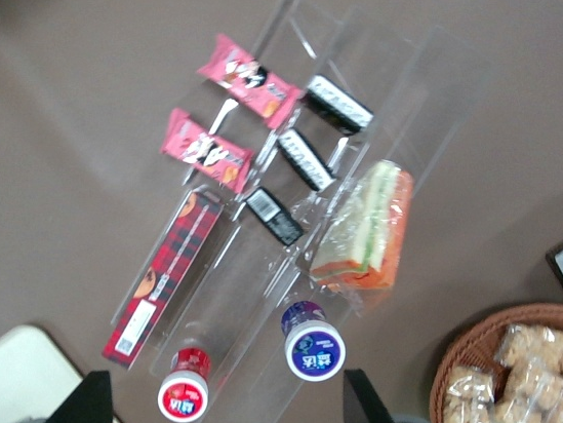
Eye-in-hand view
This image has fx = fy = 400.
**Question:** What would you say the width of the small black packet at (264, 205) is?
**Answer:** approximately 0.028 metres

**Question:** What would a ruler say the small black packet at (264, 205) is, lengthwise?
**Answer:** approximately 0.069 metres

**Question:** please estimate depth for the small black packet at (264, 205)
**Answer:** approximately 0.428 metres

